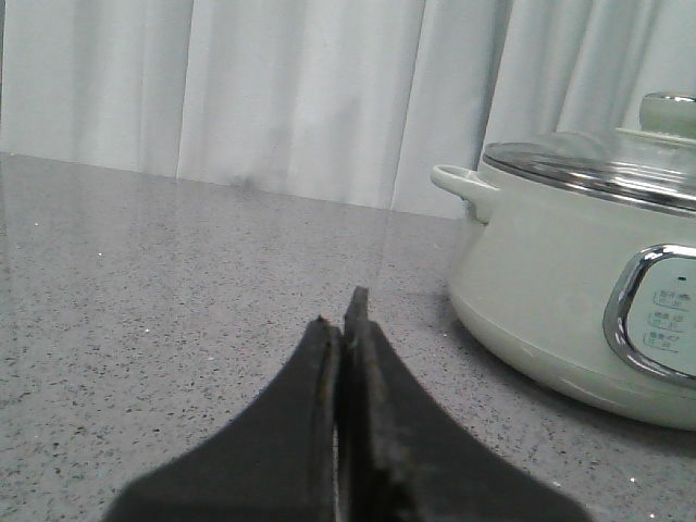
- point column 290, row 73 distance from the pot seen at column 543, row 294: 540 mm
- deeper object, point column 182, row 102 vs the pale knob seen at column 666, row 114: point column 182, row 102
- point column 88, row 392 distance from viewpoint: 276 mm
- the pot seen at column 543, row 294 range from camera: 317 mm
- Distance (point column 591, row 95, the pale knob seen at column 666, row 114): 426 mm
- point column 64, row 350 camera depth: 310 mm
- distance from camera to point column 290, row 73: 747 mm
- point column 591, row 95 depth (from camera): 745 mm
